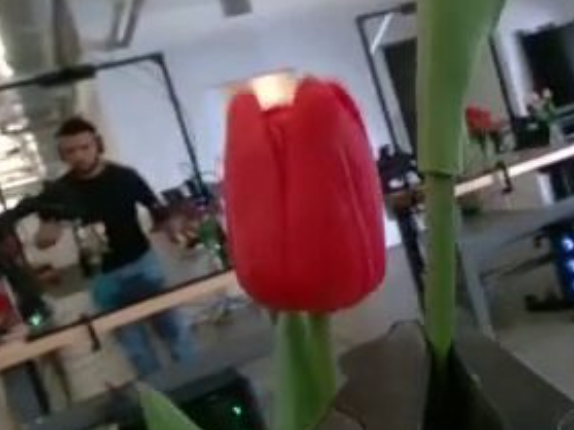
[request] Tell me how far into the scene point (494, 202) sits, measured from the camera.
[reply] 3.45 metres
[request] How far does the camera sit from the red tulip at (303, 192)?
[reply] 0.13 metres
[request] What's the depth of point (527, 291) in this frame?
[reply] 3.82 metres
[request] Give the depth of point (149, 77) relative to the camera.
[reply] 3.86 metres
